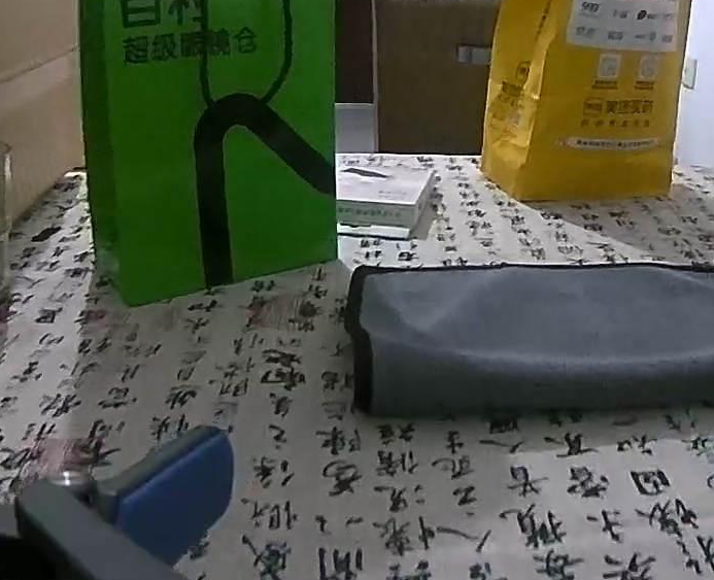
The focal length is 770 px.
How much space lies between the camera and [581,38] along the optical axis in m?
0.655

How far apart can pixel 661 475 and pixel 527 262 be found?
10.79 inches

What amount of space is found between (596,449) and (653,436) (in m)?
0.035

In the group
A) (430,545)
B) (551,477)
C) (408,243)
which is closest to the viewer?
(430,545)

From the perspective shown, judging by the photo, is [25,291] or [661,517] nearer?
[661,517]

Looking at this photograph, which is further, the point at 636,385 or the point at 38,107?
the point at 38,107

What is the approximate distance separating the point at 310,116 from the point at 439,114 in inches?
36.78

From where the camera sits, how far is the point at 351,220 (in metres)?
0.659

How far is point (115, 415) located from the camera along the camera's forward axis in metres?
0.393

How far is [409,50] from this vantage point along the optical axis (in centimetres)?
140.3

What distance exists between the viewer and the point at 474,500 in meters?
0.333

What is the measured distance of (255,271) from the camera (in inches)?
22.04

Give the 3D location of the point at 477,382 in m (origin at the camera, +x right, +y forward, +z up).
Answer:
(0.061, 0.389, -0.048)

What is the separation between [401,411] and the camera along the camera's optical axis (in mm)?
392

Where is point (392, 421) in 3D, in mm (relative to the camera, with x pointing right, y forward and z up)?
(17, 393, -68)

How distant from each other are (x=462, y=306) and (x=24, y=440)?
27.5 centimetres

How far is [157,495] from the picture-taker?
116 millimetres

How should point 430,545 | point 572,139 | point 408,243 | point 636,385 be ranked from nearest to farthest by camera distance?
point 430,545
point 636,385
point 408,243
point 572,139

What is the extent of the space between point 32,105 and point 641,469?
58.0 centimetres

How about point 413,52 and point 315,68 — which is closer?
point 315,68

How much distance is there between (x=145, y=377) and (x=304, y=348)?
3.87 inches

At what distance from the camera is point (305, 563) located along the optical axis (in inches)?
11.74

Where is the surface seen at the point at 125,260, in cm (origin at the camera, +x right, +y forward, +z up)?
(-15.8, 50.5, 1.9)
